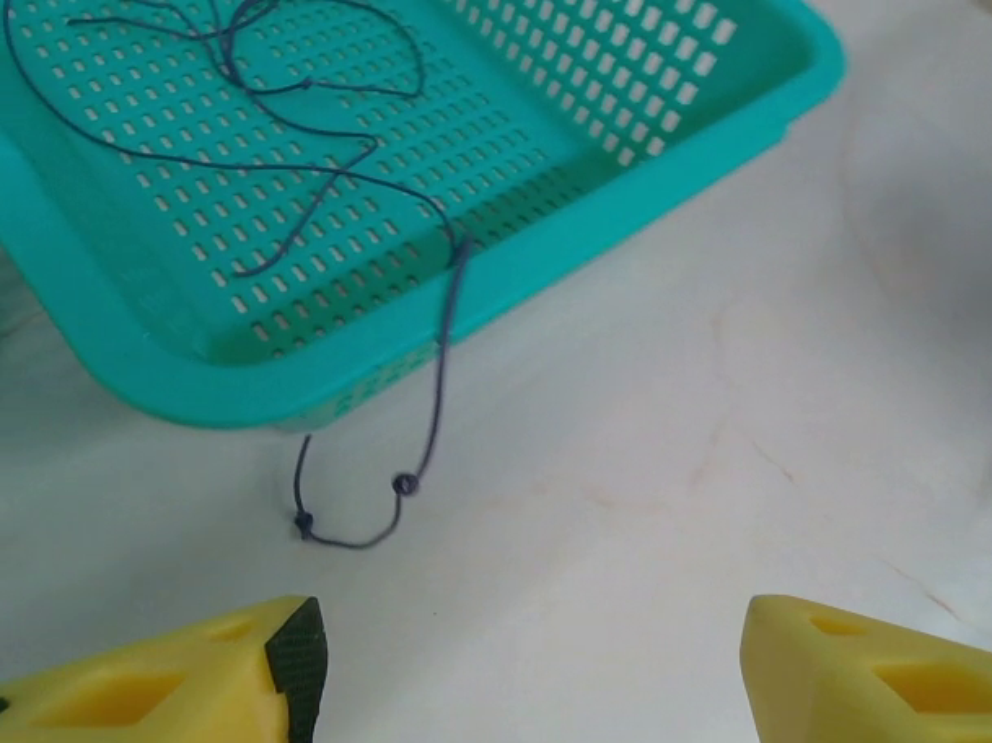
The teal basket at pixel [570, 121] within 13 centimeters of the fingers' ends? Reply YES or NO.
NO.
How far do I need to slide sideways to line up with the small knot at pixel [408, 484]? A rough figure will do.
Just about 4 centimeters left.
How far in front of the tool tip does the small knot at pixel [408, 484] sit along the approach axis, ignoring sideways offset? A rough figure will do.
12 centimeters or so.
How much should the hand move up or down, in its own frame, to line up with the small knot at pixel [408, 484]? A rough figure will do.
The up/down move of the end effector in its own frame that lines it up with the small knot at pixel [408, 484] is 6 centimeters down.
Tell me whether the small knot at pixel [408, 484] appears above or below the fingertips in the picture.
The small knot at pixel [408, 484] appears above the fingertips in the picture.
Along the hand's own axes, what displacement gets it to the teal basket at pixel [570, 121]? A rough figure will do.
The gripper should go 2 centimeters right, 6 centimeters up and 27 centimeters forward.
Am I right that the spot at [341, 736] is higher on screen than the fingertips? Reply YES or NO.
NO.
